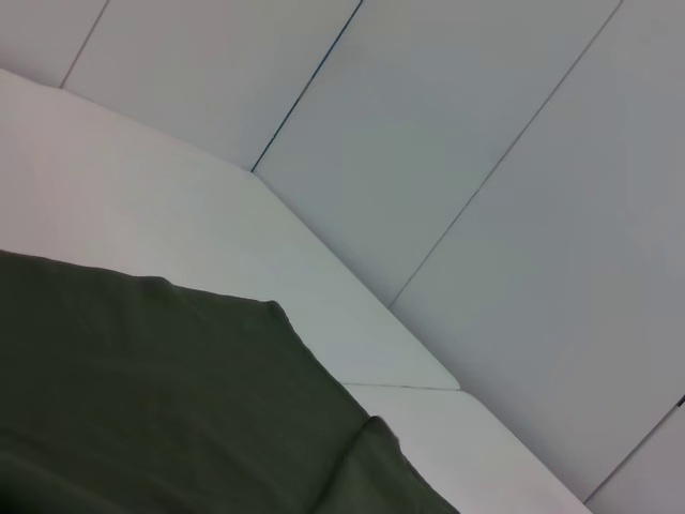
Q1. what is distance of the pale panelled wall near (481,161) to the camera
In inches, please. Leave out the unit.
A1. 39.7

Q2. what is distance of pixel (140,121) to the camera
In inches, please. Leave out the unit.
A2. 40.5

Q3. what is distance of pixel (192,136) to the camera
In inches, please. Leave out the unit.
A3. 43.5

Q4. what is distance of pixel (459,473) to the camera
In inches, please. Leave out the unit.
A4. 26.1

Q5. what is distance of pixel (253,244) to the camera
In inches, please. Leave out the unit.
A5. 34.4

